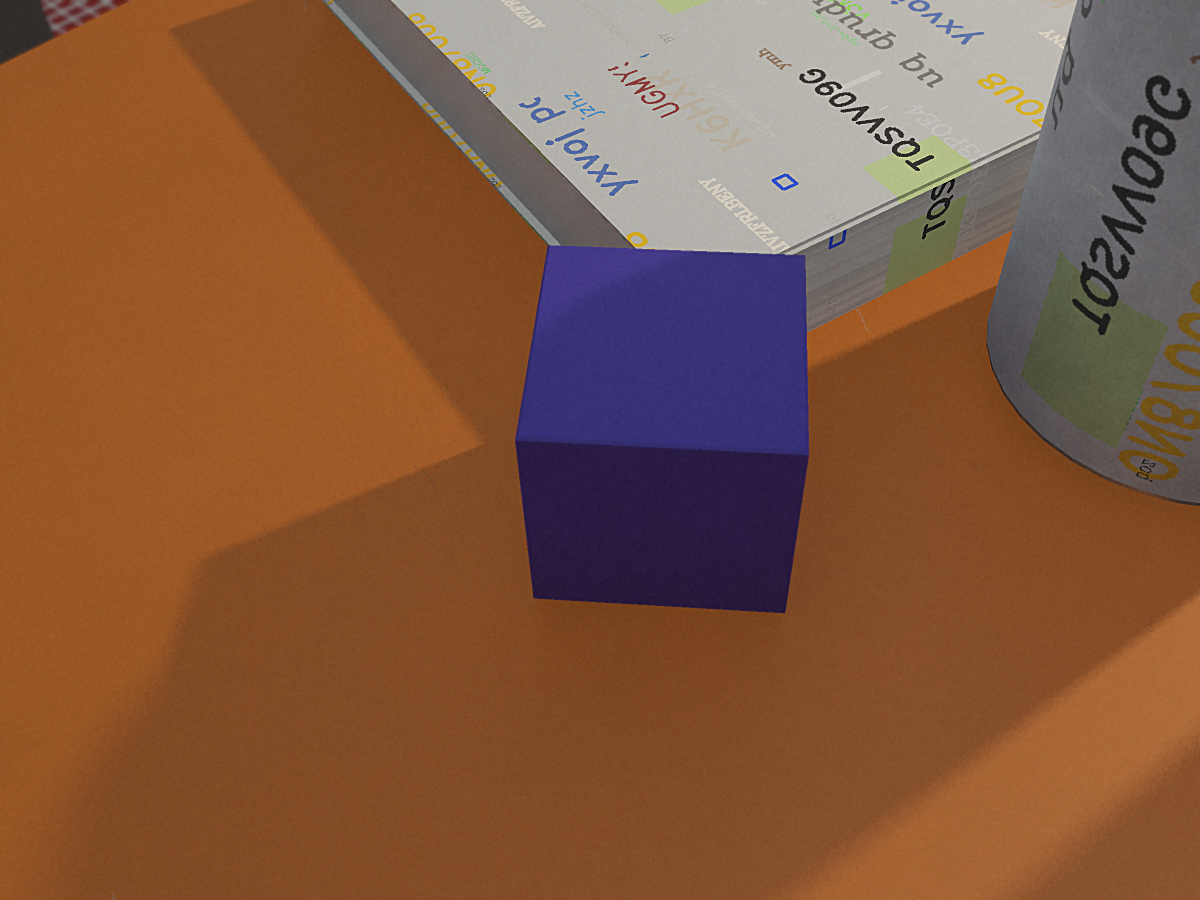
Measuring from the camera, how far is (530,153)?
280 mm

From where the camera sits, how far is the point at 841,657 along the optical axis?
0.725 feet

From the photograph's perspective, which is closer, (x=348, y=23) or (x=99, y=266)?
(x=99, y=266)

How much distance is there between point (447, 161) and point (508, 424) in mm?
84

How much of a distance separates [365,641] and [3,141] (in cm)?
17.7

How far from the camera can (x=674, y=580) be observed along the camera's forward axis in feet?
0.726

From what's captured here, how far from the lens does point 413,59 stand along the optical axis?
318 millimetres

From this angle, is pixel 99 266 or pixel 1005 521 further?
pixel 99 266

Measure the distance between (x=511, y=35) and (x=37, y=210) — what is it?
0.116 metres

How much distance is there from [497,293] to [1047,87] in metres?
0.125

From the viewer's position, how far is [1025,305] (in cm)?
23.6

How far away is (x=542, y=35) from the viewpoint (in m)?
0.296

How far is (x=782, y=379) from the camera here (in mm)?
202

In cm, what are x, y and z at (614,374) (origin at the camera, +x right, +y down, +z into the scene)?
(0.2, -1.2, 20.4)

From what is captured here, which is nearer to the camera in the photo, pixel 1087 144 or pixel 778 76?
pixel 1087 144

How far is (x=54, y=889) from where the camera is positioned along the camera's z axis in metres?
0.199

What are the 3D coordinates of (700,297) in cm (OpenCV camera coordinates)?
(1.6, -2.5, 21.5)
